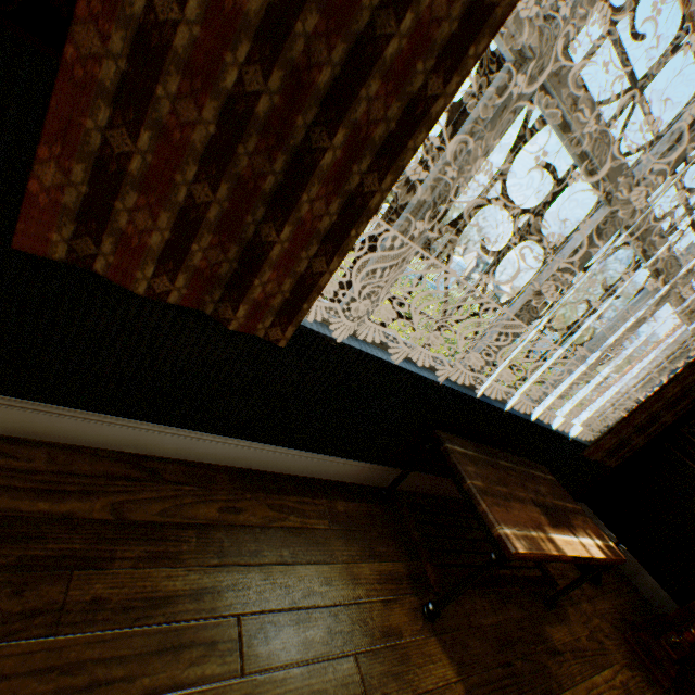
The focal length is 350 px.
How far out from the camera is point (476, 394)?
1.96 metres

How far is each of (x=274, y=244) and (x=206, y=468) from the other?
41.3 inches

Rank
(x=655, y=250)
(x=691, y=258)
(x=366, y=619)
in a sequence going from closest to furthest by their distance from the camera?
(x=366, y=619)
(x=655, y=250)
(x=691, y=258)

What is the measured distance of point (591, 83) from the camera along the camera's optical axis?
48.8 meters

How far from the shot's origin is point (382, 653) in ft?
4.29

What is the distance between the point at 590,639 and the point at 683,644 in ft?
2.03

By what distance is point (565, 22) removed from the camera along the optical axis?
1.06 metres

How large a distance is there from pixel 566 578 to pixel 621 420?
121cm

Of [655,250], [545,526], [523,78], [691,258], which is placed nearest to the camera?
[523,78]

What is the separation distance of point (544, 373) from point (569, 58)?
207 cm

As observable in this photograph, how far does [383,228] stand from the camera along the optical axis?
157 cm

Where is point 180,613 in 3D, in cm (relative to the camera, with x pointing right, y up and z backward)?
(-50, -80, -105)

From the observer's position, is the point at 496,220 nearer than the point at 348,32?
No

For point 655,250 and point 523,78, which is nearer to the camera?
point 523,78

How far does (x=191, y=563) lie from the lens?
117 centimetres

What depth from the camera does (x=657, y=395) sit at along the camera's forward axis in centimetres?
242

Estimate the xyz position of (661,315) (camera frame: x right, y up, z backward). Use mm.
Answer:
(46846, 4774, -51781)

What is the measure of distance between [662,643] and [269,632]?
2.70 meters

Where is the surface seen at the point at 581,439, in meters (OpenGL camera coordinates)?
(1.90, -0.74, -2.82)

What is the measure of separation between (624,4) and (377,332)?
5.25 feet

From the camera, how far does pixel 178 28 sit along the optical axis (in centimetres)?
68

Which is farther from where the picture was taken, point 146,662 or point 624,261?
point 624,261

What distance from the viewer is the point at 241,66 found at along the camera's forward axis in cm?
73
